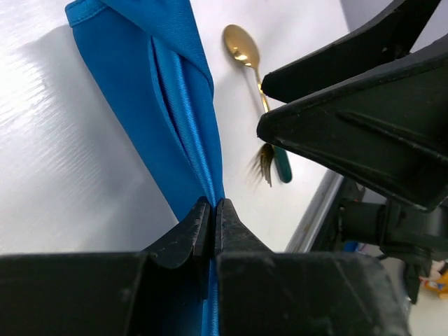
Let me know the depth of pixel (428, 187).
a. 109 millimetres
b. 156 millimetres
a.
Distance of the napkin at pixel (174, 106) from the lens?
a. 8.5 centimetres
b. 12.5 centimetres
b.
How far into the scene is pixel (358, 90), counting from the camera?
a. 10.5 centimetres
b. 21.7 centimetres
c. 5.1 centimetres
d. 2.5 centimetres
a.
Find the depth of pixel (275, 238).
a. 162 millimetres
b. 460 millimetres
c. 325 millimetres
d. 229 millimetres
c.
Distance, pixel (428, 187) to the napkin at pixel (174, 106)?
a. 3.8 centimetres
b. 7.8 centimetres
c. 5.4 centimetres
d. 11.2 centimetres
d.
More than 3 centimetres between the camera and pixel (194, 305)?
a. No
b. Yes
b.
